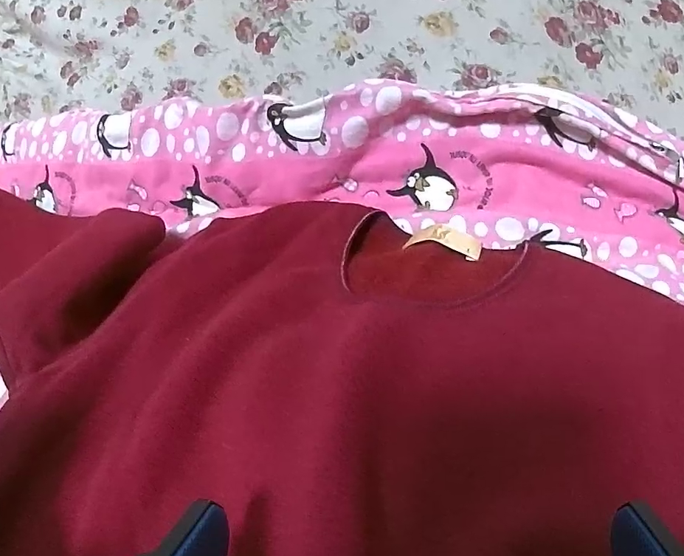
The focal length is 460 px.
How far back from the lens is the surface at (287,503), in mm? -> 132 millimetres
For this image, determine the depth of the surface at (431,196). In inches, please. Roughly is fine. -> 12 inches
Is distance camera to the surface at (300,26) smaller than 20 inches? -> yes
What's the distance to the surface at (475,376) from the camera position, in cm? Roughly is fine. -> 18 centimetres
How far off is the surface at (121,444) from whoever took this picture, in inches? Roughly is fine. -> 7 inches
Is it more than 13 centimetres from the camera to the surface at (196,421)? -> yes
